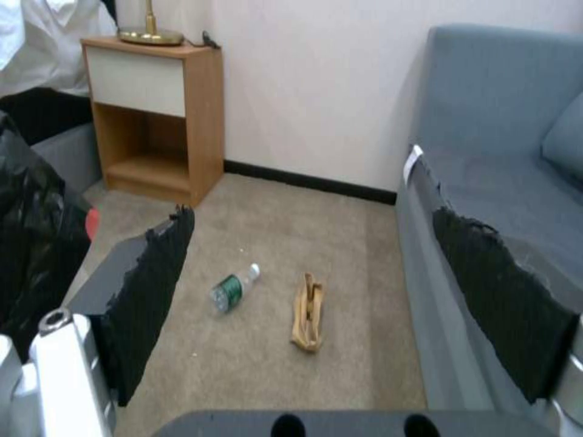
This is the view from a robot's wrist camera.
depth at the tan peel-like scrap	32.0 inches
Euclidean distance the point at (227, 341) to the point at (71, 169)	33.2 inches
